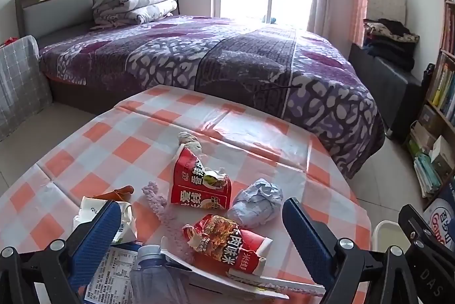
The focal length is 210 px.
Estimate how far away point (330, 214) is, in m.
0.264
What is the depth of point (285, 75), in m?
0.484
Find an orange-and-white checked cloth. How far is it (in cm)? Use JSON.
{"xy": [129, 145], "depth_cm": 38.3}
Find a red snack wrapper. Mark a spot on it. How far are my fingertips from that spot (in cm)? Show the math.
Where the fingertips would meet: at (201, 199), depth ≈ 13.1 cm
Red snack wrapper: at (197, 187), depth ≈ 26.8 cm
Ahead = object depth - fingertip depth = 26.8 - 13.1 = 13.7 cm
Right of the fingertips ≈ -0.5 cm
Down from the fingertips ≈ 2.0 cm
Total distance = √(ahead² + right² + down²) = √(13.7² + (-0.5)² + 2.0²) = 13.9 cm
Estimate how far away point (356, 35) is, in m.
1.394
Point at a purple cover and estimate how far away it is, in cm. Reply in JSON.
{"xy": [289, 74], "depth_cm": 48.4}
